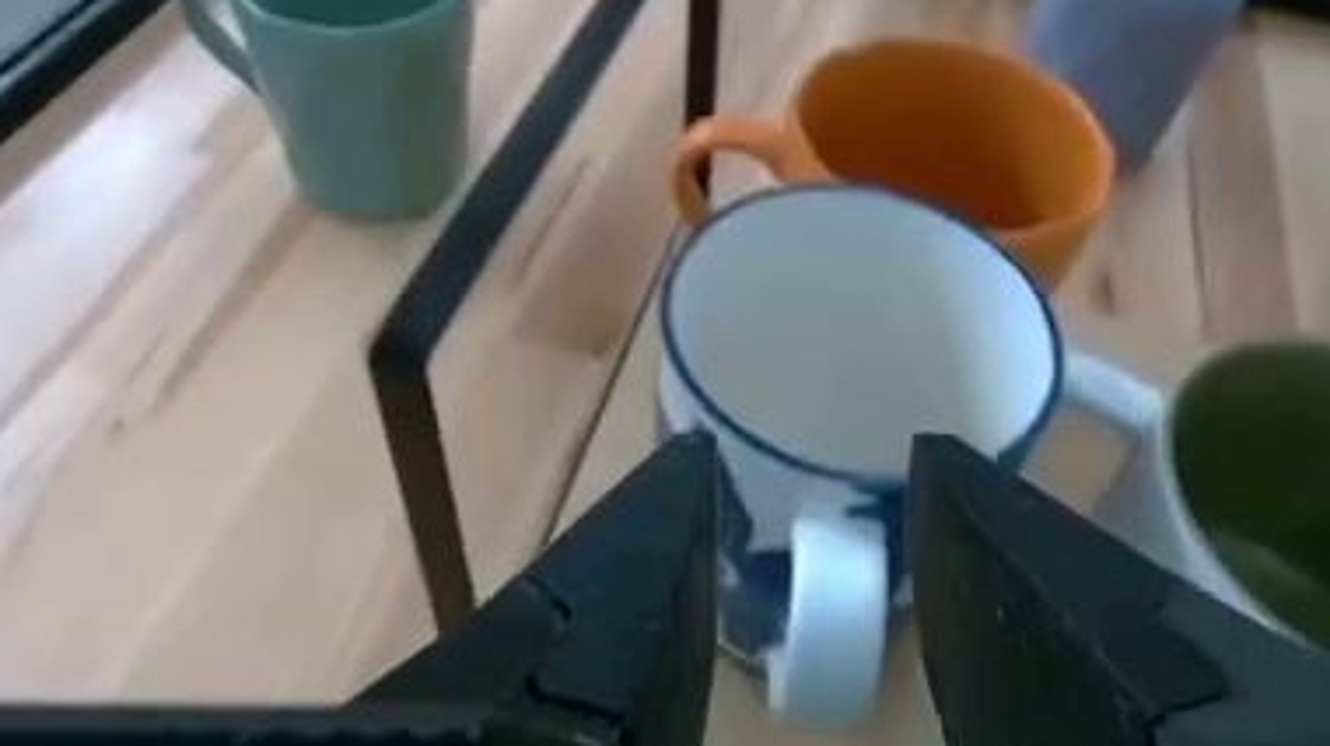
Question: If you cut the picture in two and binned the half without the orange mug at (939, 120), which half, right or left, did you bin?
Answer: left

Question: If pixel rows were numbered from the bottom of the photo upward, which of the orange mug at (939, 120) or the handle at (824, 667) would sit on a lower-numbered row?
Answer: the handle

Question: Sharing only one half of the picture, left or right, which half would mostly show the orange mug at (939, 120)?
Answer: right

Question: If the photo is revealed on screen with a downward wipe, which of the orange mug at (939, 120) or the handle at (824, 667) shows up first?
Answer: the orange mug

